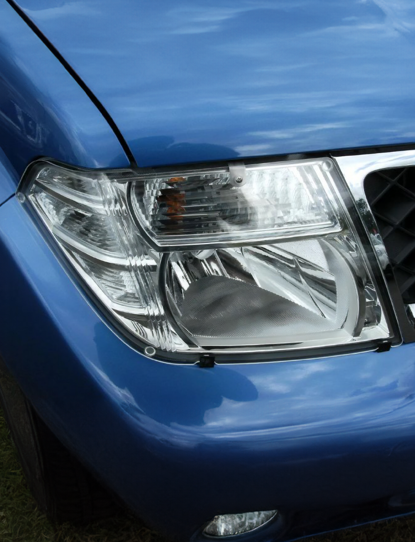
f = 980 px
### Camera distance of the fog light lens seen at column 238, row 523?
1.39 m

